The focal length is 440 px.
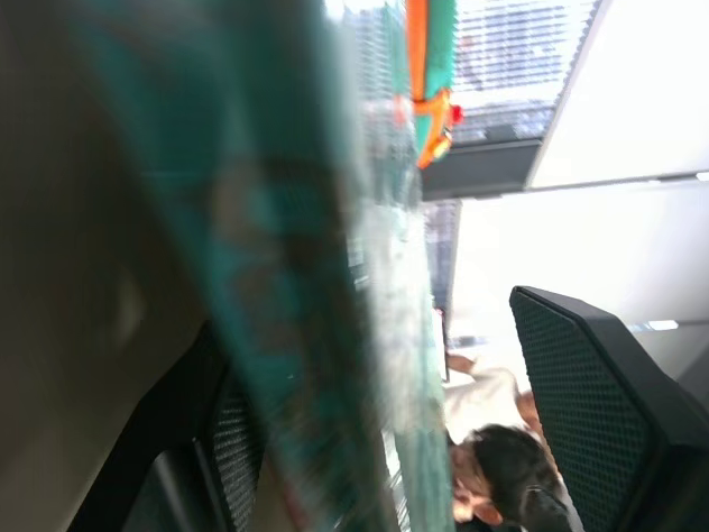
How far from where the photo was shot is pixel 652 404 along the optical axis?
6.1 cm

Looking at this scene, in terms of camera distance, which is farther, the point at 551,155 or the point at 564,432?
the point at 551,155

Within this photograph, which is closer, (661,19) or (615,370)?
(615,370)

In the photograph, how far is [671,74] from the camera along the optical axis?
0.828 m

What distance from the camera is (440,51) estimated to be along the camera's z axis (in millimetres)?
387

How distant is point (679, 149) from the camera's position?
3.148 ft

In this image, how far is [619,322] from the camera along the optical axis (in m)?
0.077

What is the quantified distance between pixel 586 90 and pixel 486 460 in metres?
0.773

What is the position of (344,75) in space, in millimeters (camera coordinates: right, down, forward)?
(-1, -30, 68)

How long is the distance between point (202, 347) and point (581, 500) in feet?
0.227

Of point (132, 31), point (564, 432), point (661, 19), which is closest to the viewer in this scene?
point (132, 31)

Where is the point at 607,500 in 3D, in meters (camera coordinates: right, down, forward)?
(0.039, 0.036, 0.067)

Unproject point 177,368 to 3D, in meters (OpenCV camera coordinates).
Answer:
(-0.029, 0.017, 0.071)

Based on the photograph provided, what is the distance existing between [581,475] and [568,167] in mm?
1085

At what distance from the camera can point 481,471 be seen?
89.3 cm

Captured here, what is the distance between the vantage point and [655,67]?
81.9cm

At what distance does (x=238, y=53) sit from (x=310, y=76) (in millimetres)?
10

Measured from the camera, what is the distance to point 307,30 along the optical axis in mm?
62

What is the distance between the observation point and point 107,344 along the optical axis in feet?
0.222

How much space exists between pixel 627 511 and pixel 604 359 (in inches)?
0.86

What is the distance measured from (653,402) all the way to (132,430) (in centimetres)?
7.4

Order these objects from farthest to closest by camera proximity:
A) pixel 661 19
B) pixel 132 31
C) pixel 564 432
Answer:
pixel 661 19
pixel 564 432
pixel 132 31
